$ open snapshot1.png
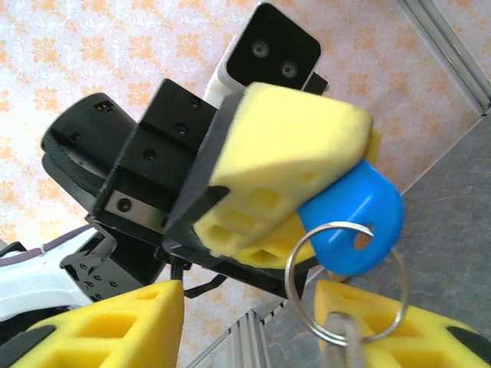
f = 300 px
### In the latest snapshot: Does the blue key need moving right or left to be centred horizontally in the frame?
left

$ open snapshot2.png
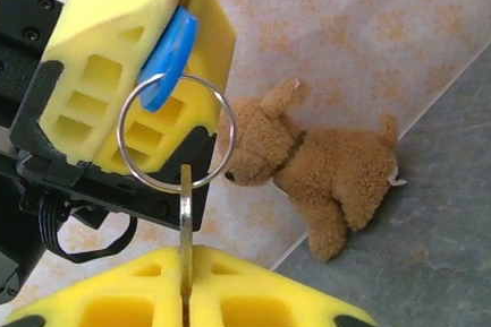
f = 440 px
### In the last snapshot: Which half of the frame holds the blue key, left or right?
left

